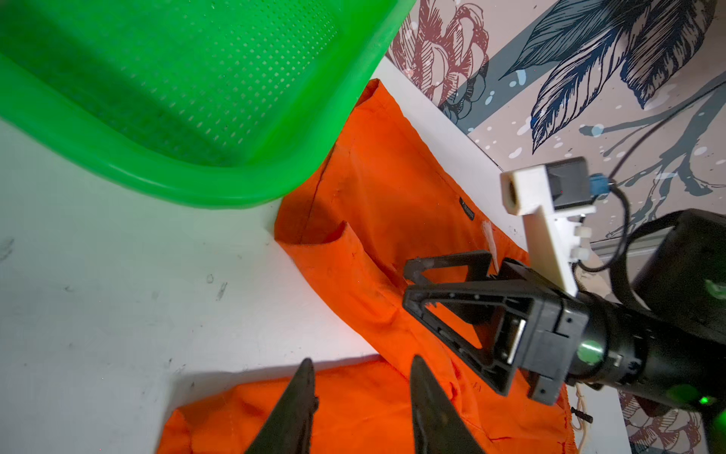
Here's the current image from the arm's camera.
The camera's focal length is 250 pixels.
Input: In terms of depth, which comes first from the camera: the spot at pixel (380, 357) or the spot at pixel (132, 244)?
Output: spot at pixel (132, 244)
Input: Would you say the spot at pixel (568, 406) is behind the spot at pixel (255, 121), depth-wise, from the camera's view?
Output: yes
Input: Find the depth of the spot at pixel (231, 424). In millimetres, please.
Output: 142
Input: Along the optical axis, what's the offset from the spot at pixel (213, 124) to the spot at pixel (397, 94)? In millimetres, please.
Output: 177
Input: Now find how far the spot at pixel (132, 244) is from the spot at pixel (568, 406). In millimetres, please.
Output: 568
